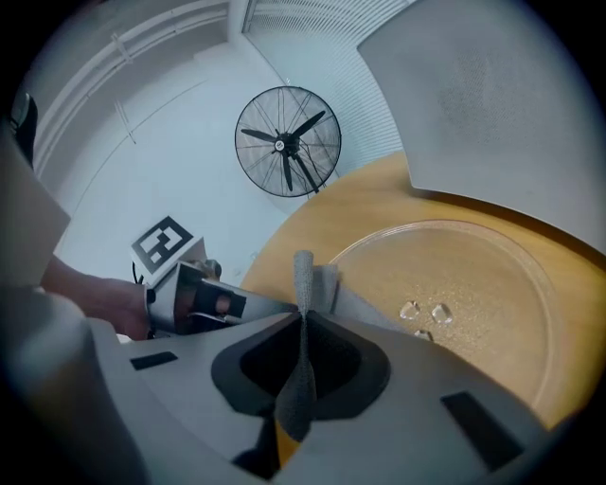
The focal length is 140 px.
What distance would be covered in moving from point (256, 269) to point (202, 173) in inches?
46.58

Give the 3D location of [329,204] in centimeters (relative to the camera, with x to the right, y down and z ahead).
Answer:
(7.6, -11.2, 40.2)

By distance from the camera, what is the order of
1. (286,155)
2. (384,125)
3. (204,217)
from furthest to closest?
(204,217)
(286,155)
(384,125)

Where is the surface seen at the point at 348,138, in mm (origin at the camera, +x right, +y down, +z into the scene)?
(330, -761, 886)

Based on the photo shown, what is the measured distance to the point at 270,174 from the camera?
1.001 meters

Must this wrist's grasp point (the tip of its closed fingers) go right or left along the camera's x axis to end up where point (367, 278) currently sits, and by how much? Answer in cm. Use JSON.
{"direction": "right", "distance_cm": 8.2}

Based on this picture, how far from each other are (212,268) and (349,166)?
4.074 ft

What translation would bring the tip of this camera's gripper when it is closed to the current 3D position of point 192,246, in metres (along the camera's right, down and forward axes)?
(-0.097, -0.049, 0.008)

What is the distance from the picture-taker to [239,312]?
0.112 m

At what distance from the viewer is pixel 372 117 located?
0.637 meters

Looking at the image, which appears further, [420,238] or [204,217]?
[204,217]

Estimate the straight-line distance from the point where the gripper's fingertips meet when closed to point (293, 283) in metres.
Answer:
0.123

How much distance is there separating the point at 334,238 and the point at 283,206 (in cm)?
115.4

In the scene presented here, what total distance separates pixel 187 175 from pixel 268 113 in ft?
2.705

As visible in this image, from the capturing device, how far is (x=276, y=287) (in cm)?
24.2

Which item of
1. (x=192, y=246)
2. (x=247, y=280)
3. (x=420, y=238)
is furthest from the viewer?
(x=247, y=280)

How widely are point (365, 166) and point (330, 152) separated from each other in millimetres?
423

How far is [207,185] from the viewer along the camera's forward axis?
1.035 metres

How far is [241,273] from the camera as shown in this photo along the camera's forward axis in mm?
1345

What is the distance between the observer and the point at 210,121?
0.871m

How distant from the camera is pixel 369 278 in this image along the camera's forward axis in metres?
0.154

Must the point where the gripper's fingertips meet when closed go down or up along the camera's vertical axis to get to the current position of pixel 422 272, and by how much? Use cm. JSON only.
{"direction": "up", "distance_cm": 2.3}

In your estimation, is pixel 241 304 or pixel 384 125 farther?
pixel 384 125

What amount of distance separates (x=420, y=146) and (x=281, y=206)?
4.130 ft

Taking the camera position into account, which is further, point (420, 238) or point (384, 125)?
point (384, 125)

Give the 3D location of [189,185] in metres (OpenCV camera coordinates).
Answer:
(-0.963, -0.488, 0.975)

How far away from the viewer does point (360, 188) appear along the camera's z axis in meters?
0.377
